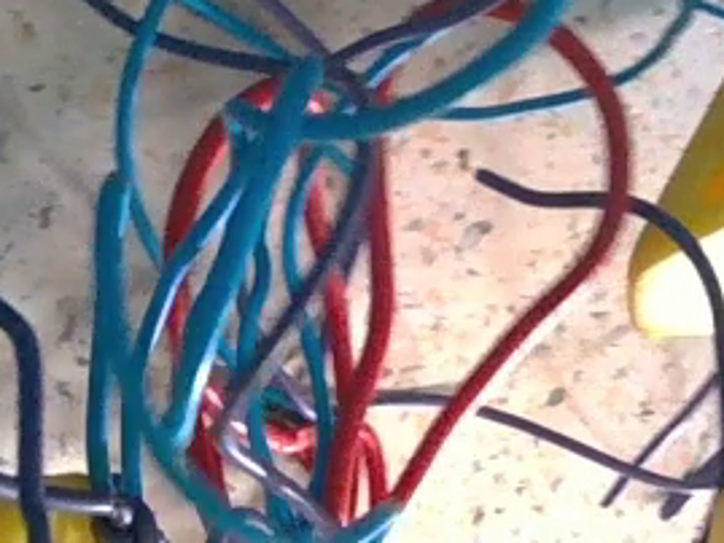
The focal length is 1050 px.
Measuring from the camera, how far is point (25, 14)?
11.2 centimetres

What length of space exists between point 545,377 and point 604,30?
0.187 feet

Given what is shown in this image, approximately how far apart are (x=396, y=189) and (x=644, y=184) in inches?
2.02

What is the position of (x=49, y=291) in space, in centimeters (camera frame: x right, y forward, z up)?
(-3.6, 12.3, -0.2)

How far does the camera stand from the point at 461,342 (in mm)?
161

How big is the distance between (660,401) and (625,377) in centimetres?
1.3

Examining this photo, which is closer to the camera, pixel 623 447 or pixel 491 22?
pixel 491 22

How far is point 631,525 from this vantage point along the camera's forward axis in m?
0.20

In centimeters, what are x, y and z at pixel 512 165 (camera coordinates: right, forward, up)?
(2.3, 15.7, 1.6)

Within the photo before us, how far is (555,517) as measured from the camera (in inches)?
7.30

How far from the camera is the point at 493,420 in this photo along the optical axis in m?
0.17

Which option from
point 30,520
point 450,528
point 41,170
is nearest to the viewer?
point 30,520

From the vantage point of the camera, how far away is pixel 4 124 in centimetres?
11.4

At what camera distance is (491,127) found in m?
0.15

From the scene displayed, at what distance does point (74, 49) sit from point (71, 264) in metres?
0.03

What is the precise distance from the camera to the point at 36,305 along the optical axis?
0.12 meters

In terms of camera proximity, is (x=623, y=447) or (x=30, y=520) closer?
(x=30, y=520)
